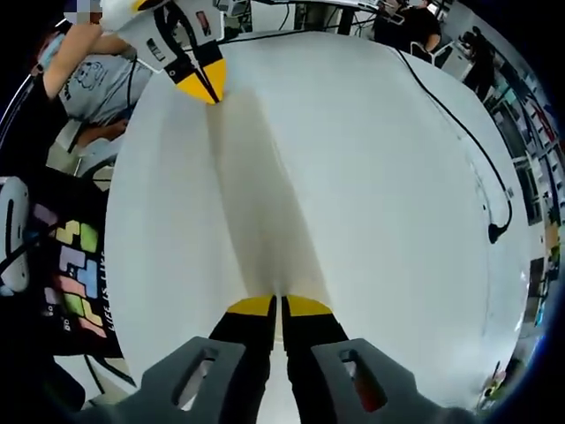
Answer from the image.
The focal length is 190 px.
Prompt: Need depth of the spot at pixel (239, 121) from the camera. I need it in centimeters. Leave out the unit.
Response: 19.1

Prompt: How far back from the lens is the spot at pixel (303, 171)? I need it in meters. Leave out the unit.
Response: 0.175

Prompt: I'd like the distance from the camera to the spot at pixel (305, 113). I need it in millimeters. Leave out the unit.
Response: 196

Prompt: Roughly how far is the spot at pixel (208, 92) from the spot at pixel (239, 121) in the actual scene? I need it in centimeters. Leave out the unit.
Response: 5.3

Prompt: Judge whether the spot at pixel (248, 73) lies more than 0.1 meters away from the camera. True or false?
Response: True

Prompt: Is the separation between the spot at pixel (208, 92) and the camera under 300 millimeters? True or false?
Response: True

